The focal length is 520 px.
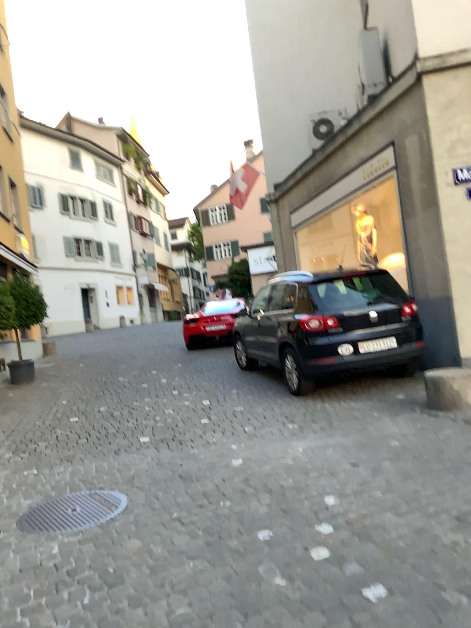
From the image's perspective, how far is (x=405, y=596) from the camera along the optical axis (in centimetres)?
229

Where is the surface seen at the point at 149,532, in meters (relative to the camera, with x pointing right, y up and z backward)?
(-0.51, -1.35, -3.09)

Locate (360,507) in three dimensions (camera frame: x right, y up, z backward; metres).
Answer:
(0.80, -1.27, -3.25)

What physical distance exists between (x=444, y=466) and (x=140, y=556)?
243cm

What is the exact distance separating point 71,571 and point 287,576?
1.13 m

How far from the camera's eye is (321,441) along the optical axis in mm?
4797

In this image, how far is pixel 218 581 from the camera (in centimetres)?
250

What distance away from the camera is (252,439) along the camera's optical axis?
16.4 ft

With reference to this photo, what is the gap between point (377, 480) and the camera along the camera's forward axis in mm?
3725

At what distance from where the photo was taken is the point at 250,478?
3900mm

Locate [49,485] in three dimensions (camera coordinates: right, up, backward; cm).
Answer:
(-148, -142, -411)

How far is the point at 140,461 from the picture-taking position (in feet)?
14.9

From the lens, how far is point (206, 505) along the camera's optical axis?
3.43 metres

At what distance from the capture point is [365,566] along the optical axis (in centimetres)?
254
